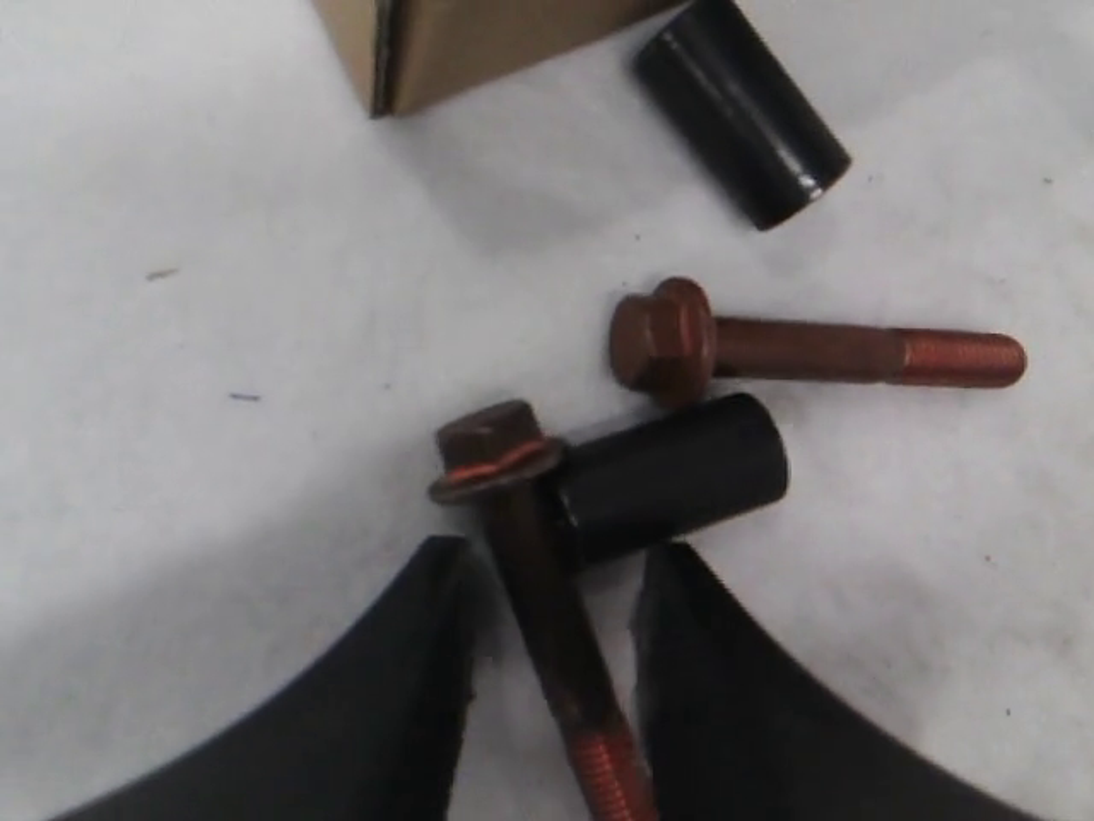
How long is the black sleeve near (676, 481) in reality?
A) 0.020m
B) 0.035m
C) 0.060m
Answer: B
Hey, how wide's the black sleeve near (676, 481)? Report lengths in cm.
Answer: 1.7cm
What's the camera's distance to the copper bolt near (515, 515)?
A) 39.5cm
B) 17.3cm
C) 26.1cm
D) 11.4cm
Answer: D
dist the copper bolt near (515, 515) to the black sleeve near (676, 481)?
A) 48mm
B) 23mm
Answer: B
